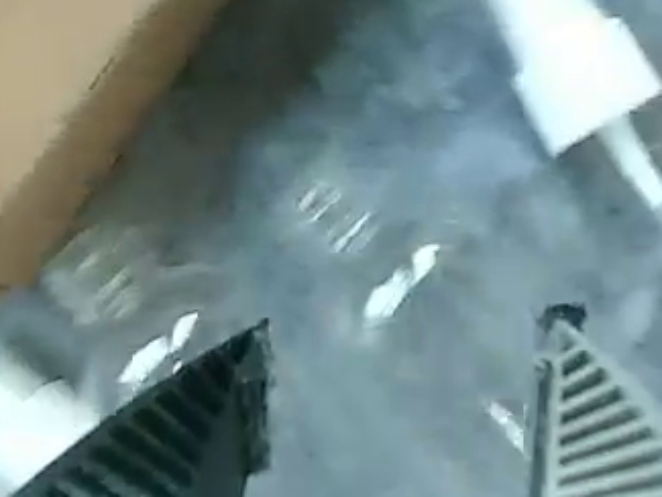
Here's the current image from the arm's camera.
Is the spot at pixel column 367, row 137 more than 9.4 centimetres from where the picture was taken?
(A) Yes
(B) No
A
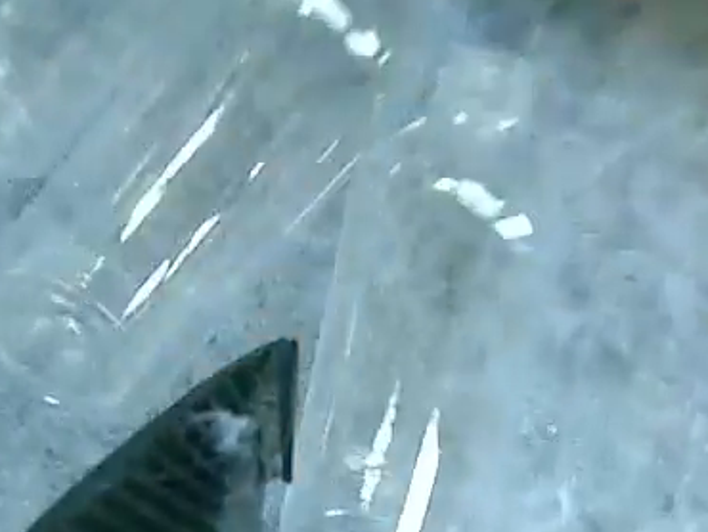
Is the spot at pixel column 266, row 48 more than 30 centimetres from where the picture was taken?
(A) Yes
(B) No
B
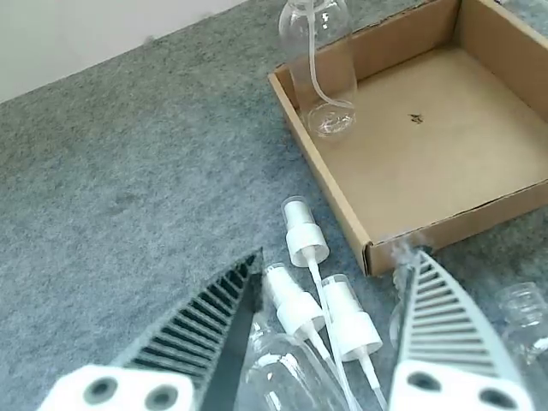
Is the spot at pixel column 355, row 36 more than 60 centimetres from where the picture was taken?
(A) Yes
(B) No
B
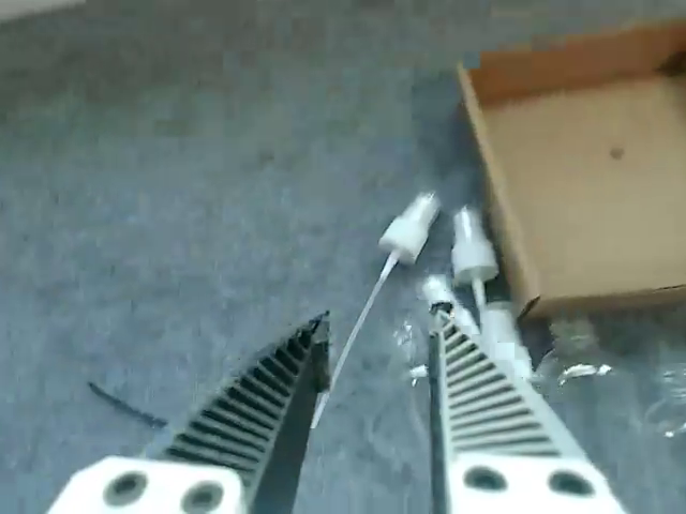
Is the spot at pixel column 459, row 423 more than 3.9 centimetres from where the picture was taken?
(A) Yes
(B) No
A
